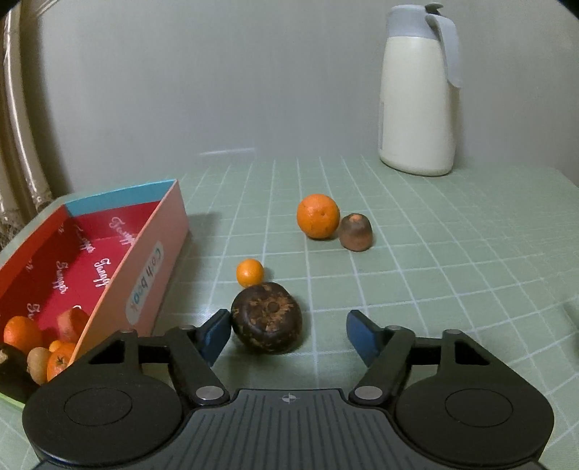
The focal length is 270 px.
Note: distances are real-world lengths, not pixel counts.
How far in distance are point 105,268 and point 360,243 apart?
24.8 centimetres

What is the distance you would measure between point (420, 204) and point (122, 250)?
345 mm

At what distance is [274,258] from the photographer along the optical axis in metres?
0.232

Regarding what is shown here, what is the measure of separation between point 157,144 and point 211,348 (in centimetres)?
50.0

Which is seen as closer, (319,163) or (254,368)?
(254,368)

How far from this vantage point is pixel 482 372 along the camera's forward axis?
59 millimetres

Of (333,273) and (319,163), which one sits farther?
(319,163)

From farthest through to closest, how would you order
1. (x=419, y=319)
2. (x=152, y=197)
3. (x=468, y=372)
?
(x=152, y=197) > (x=419, y=319) > (x=468, y=372)

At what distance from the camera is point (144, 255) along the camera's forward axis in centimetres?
16.8

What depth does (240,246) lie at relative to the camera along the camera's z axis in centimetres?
24.9

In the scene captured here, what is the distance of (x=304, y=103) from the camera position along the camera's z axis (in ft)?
1.411

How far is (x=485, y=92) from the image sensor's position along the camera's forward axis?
0.372 metres

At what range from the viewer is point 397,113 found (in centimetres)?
33.2

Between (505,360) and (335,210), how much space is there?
183 millimetres

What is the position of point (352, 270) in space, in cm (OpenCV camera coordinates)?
(5.0, 1.7, 21.2)

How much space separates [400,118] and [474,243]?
0.696ft

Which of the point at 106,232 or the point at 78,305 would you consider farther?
the point at 106,232

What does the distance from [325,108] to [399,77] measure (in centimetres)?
16.1

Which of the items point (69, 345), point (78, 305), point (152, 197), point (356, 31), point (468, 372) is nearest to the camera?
point (468, 372)

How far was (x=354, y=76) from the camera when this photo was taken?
1.297ft

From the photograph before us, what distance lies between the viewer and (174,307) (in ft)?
0.622

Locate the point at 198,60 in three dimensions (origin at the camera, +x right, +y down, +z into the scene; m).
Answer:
(-0.164, -0.342, 0.380)

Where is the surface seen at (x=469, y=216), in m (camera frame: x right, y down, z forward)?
(0.213, -0.040, 0.268)
